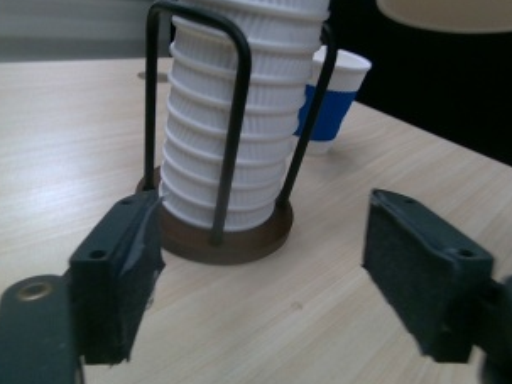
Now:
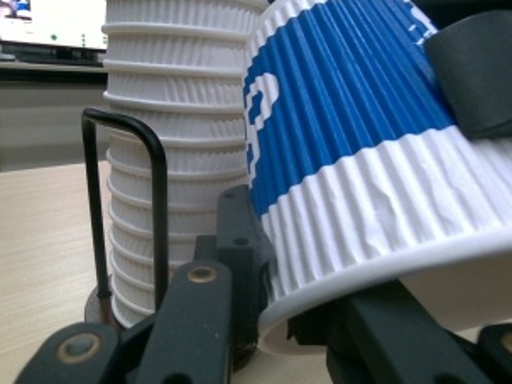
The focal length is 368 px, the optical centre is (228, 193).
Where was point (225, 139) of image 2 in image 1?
[301, 46]
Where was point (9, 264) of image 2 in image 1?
[43, 157]
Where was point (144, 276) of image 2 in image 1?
[205, 172]
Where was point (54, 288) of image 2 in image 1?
[95, 182]
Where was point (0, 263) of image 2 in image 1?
[34, 155]
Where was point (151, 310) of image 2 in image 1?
[207, 203]
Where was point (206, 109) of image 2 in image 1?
[291, 12]
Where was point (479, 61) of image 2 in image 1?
out of view
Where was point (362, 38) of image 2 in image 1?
out of view
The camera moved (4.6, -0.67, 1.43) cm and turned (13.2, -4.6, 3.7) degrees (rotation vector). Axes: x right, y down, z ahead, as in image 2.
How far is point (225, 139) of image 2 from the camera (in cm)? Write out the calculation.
Same point in image 1: (301, 46)
Lens distortion: small
Without the rotation = (301, 46) rotated by (-13.2, 4.6, -3.7) degrees = (320, 131)
Shift in x = 320 − 225 = 95 px
Pixels from centre = 320 − 228 = 92 px
Depth = (focal length × move right − pixels from centre × move ahead) / shift = (368 × 4.6 − 92 × 1.43) / 95 = (1692.8 − 131.56) / 95 = 1561.24 / 95 = 16.4 cm
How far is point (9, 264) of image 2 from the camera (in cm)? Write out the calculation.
Same point in image 1: (43, 157)
Lens distortion: small
Without the rotation = (43, 157) rotated by (-13.2, 4.6, -3.7) degrees = (78, 253)
Shift in x = 78 − 9 = 69 px
Pixels from centre = 78 − 228 = -150 px
Depth = (focal length × move right − pixels from centre × move ahead) / shift = (368 × 4.6 − (-150) × 1.43) / 69 = (1692.8 − (-214.5)) / 69 = 1907.3 / 69 = 27.6 cm
